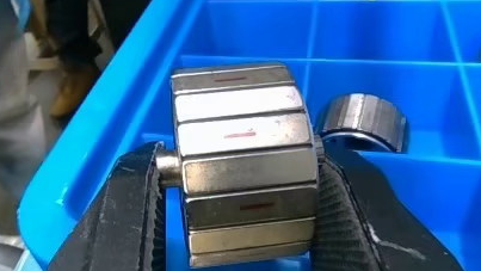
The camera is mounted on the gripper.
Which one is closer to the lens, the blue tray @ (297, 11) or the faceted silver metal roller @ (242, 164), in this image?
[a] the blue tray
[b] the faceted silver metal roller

b

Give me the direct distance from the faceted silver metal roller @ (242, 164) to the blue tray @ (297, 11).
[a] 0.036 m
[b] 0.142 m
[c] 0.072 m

b

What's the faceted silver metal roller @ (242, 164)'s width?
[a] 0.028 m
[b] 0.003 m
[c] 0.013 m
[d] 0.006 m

a

